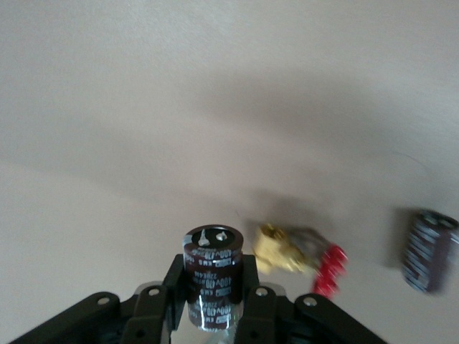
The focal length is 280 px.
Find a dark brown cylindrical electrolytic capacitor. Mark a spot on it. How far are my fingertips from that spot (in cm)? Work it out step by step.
Where the fingertips would meet: at (214, 280), depth ~ 16.4 cm
Dark brown cylindrical electrolytic capacitor: at (432, 245), depth ~ 21.6 cm
Ahead = object depth - fingertip depth = 21.6 - 16.4 = 5.2 cm
Right of the fingertips ~ 16.8 cm
Down from the fingertips ~ -0.7 cm
Distance = sqrt(ahead**2 + right**2 + down**2) = sqrt(5.2**2 + 16.8**2 + (-0.7)**2) = 17.6 cm
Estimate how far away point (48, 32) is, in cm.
21.1
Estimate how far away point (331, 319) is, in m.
0.099
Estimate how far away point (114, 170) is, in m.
0.246
